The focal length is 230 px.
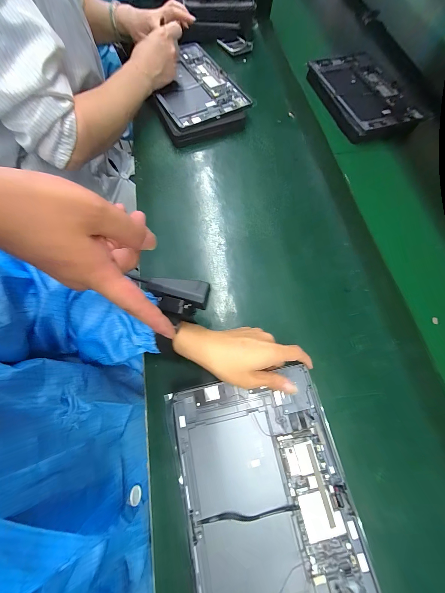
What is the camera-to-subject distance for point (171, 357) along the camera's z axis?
0.322 meters

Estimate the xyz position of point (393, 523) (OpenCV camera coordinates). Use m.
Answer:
(0.189, 0.251, 0.257)

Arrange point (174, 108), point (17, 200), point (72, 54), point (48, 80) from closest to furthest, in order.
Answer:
1. point (17, 200)
2. point (48, 80)
3. point (72, 54)
4. point (174, 108)

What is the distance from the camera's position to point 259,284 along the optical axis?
0.360 m

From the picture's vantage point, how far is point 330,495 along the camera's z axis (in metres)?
0.245

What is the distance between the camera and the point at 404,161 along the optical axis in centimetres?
46.0

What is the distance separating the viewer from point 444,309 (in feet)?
1.246

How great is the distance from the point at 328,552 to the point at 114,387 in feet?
0.934

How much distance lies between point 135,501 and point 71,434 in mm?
138

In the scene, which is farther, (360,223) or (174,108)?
(174,108)

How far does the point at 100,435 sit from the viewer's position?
25.4cm

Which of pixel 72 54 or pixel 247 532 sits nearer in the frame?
pixel 247 532

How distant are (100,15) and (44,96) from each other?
47.0 cm

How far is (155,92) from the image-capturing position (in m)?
0.477

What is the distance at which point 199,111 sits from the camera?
1.536 feet

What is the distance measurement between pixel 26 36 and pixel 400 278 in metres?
0.641

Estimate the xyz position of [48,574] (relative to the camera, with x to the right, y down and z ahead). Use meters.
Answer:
(-0.110, 0.176, 0.147)

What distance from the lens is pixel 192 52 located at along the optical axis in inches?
21.00

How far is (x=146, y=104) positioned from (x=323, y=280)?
1.662 feet

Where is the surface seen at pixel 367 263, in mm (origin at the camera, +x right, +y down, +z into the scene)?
(230, -53, 370)

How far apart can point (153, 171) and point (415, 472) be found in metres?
0.596

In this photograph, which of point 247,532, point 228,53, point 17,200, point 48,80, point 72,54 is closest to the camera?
point 17,200

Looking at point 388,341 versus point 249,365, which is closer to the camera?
point 249,365
